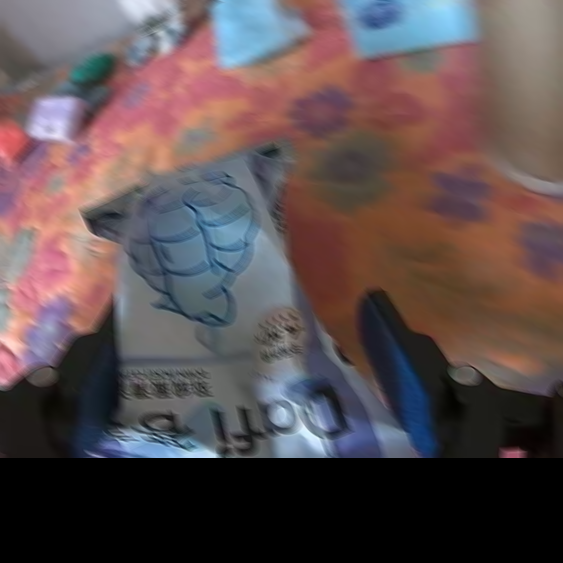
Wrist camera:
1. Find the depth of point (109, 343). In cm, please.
8.2 centimeters from the camera.
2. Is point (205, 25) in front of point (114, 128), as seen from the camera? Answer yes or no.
No.
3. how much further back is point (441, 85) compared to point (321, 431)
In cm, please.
11.1 centimeters.
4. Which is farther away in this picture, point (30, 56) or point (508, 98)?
Point (30, 56) sits farther back.
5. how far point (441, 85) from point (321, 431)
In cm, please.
They're about 17.7 centimeters apart.
